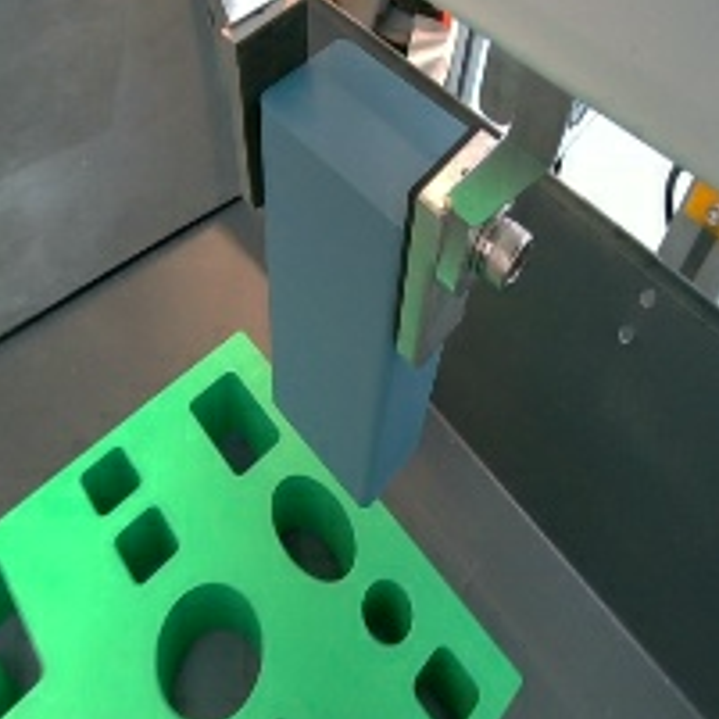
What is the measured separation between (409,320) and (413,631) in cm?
19.1

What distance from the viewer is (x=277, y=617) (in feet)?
0.926

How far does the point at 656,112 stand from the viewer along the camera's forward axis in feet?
0.227

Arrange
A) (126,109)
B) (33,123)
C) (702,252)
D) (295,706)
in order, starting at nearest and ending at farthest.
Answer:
(295,706)
(702,252)
(33,123)
(126,109)

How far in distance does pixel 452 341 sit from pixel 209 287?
200mm

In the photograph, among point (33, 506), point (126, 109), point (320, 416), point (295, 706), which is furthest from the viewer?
point (126, 109)

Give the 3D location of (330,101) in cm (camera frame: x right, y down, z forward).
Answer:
(-0.7, -4.7, 13.4)

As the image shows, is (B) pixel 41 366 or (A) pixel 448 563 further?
(B) pixel 41 366

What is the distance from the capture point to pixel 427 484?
38.9 cm

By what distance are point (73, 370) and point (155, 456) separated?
0.129 meters

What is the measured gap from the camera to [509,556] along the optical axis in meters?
0.370

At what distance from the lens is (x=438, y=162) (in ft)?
0.408

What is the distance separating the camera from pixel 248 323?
1.444 feet

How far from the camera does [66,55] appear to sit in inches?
17.01

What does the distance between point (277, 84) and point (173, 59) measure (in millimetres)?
401

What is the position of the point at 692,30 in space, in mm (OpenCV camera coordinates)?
(36, -27, 63)

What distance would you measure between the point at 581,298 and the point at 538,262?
30 mm

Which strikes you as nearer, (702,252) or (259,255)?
(702,252)

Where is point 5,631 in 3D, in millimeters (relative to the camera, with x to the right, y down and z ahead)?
(-202, 117, 303)

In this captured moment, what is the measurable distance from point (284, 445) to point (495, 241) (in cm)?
24.0

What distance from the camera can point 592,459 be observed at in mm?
348

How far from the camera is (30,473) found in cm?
35.6

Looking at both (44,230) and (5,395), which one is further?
(44,230)
